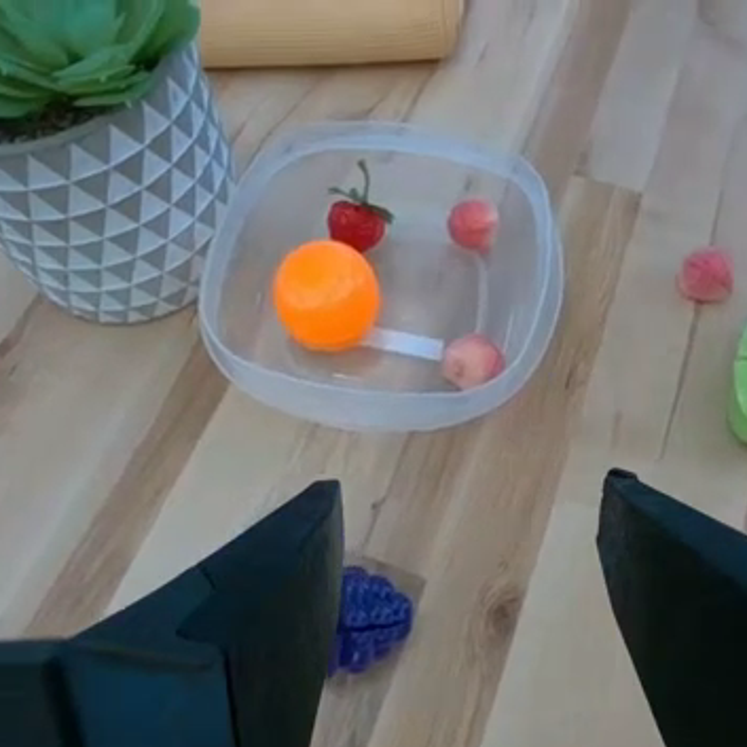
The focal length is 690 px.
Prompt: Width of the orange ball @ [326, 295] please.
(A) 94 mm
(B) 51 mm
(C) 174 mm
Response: B

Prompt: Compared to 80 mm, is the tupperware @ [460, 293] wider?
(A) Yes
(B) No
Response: A

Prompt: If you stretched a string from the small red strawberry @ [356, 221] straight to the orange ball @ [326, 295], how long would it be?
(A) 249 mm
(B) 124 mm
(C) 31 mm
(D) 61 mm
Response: D

